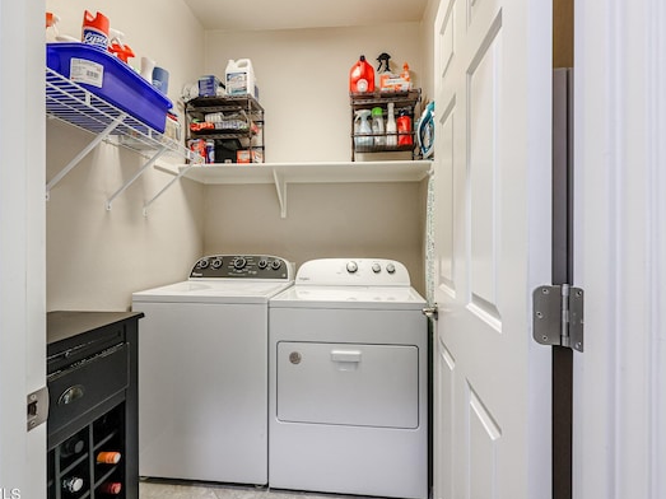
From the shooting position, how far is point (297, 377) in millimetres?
1794

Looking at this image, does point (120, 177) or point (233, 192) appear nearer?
point (120, 177)

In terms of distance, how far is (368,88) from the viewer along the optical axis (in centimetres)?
237

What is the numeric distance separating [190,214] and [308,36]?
1463mm

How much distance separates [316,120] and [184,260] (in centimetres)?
129

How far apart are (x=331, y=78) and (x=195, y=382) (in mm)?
2085

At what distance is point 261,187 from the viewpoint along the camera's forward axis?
8.86 ft

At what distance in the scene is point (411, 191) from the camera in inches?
103

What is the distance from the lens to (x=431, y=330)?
1869 mm

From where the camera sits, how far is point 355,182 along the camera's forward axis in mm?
2627

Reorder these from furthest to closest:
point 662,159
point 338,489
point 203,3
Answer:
point 203,3, point 338,489, point 662,159

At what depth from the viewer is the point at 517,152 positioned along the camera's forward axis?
64 centimetres

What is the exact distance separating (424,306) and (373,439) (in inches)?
25.7

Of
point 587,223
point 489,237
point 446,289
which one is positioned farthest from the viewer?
point 446,289

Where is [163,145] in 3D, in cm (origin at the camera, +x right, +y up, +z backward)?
(-74, 46, -171)

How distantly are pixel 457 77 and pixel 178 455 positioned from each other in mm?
1978

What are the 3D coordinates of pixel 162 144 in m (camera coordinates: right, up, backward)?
(-0.74, 0.46, -1.69)

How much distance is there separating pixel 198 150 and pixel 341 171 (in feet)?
2.92

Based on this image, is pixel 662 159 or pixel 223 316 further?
pixel 223 316

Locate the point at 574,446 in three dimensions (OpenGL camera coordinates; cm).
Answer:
(35, -29, -56)

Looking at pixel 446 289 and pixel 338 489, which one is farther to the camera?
pixel 338 489

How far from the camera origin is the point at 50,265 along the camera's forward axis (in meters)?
1.38

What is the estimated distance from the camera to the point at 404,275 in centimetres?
231
